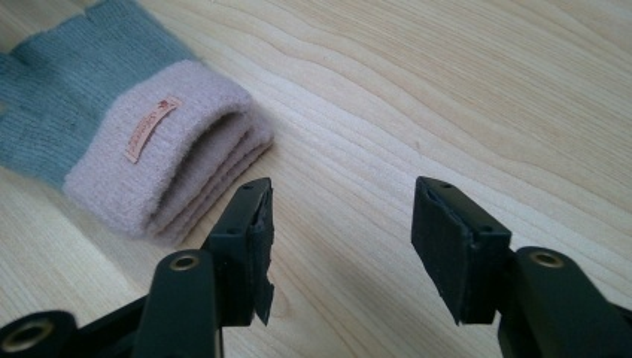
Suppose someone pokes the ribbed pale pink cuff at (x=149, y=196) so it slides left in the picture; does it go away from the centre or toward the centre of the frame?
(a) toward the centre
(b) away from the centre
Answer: (b) away from the centre
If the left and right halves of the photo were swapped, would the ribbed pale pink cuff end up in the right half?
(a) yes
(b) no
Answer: (a) yes
